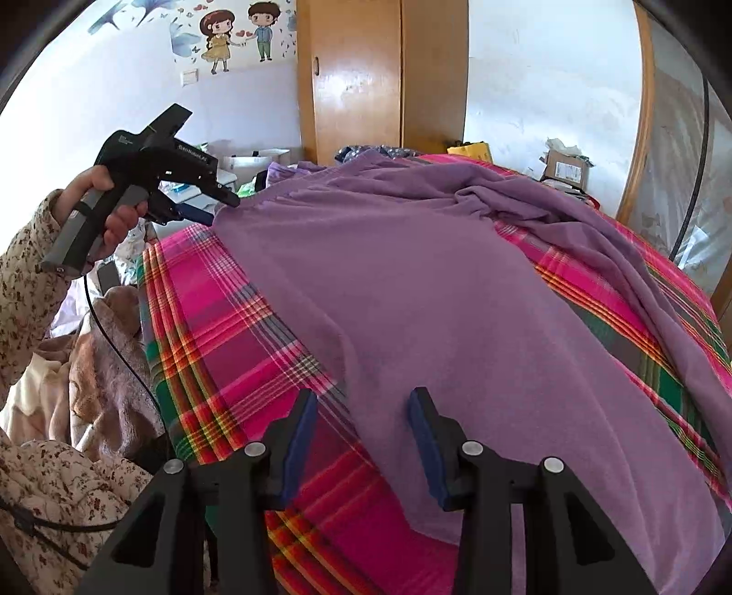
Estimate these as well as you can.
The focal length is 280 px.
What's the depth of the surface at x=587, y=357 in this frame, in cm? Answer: It's 15.3cm away.
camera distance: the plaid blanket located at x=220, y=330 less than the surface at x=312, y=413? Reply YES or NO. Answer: NO
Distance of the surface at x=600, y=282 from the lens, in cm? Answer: 22.5cm from the camera.
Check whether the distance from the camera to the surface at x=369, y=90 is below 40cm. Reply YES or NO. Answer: NO
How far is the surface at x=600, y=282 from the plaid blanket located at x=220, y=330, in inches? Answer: Just about 14.6in.
